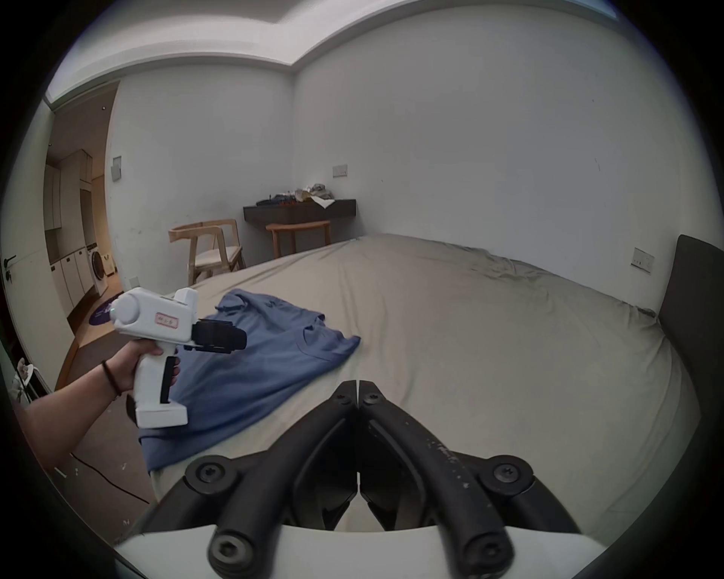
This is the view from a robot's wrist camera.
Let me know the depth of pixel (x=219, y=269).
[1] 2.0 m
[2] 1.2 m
[2]
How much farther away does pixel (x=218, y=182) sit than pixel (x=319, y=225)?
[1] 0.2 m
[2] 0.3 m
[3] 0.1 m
[2]
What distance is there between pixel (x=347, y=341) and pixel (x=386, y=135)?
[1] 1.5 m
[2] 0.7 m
[1]
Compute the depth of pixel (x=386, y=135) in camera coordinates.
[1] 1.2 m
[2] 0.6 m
[1]
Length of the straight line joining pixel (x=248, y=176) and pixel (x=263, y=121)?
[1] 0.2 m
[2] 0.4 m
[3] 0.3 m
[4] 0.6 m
[4]
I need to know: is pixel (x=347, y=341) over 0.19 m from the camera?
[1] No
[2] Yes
[2]
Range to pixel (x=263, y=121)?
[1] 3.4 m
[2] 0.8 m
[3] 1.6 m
[3]
